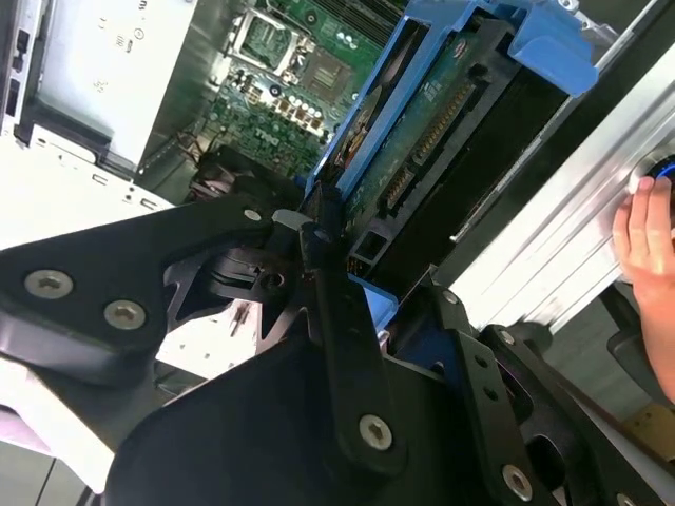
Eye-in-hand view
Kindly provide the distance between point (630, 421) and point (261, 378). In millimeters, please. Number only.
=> 2537
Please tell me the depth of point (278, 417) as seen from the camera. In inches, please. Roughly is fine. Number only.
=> 3
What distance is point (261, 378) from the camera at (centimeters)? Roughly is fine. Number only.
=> 7
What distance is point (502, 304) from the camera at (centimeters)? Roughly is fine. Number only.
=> 57
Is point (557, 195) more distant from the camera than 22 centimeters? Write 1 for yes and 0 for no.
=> 1
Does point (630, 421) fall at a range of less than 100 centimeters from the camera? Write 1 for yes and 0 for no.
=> 0
